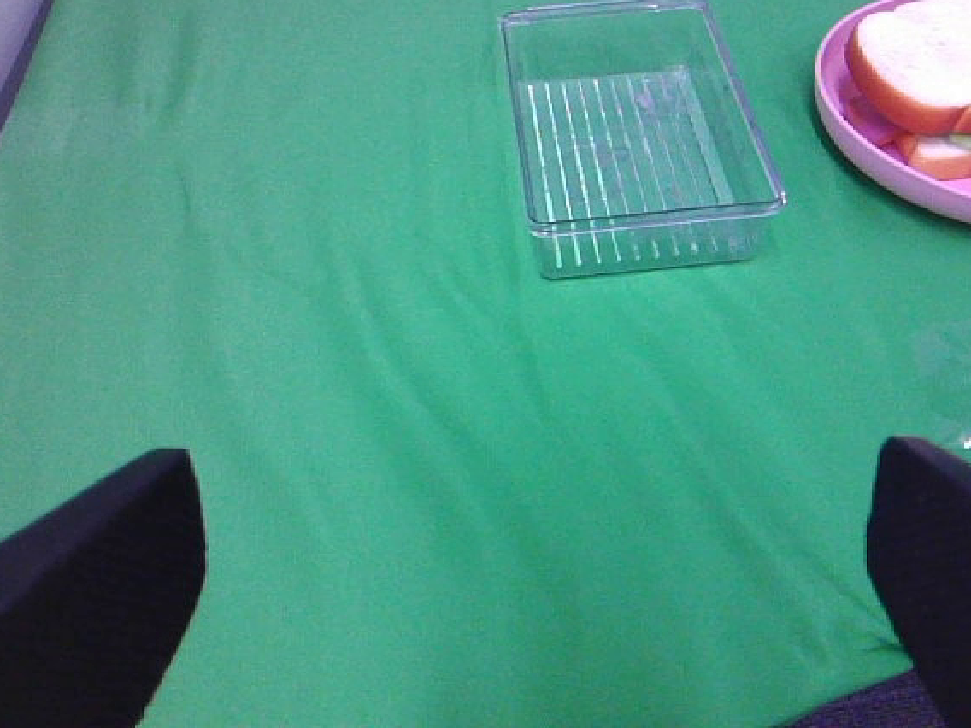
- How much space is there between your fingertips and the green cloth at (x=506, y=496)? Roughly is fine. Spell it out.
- twenty-seven centimetres
